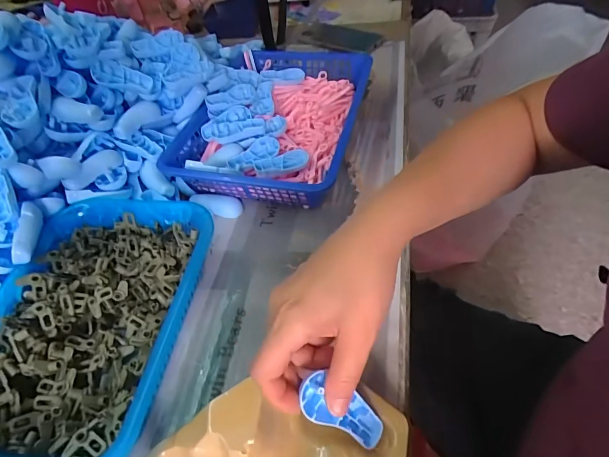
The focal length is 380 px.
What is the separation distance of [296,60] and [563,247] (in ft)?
3.500

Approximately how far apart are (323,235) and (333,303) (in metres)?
0.200

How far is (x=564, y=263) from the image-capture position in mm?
1150

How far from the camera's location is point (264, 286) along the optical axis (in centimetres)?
39.5

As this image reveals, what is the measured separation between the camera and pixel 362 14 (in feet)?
2.639

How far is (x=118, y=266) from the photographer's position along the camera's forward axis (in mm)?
385

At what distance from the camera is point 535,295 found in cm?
110.5

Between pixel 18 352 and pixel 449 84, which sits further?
pixel 449 84

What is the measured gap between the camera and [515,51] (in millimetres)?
912

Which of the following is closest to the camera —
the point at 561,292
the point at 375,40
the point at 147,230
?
the point at 147,230

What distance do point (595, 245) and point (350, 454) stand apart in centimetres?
126.5

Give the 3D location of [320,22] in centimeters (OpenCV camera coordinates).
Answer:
(3.4, -43.0, 79.4)

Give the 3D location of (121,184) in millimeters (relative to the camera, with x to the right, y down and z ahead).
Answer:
(-211, -50, 439)

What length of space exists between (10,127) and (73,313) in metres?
0.206

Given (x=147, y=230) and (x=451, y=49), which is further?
(x=451, y=49)

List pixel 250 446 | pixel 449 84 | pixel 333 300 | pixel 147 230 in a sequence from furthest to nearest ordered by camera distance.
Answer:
pixel 449 84
pixel 147 230
pixel 250 446
pixel 333 300

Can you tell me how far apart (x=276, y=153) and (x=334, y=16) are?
0.504m

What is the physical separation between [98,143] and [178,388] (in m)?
0.303

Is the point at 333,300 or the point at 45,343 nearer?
the point at 333,300

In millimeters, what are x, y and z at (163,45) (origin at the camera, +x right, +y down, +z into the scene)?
(-190, -247, 513)

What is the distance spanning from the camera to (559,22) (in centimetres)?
86.4

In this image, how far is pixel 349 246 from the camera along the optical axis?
256 mm

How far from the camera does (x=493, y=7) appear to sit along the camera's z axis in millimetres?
1362
